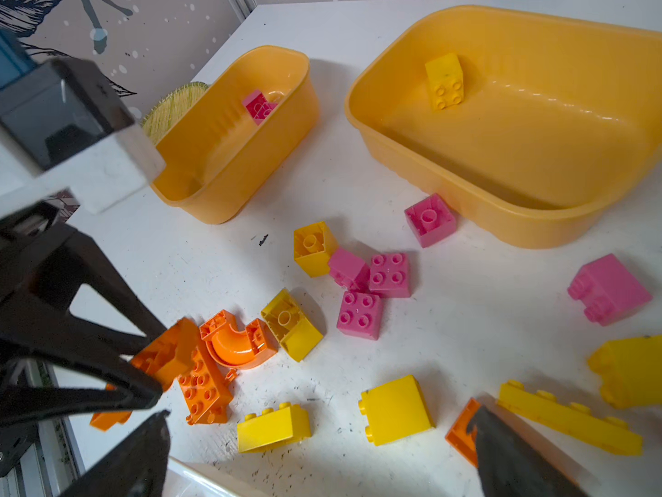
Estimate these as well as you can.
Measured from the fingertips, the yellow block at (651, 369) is 19.1 centimeters away.
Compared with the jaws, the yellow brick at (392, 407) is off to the right.
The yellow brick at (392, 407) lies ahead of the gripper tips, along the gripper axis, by 7.7 centimeters.
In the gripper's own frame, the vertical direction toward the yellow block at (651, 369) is down.
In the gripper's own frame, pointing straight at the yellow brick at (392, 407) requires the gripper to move down.
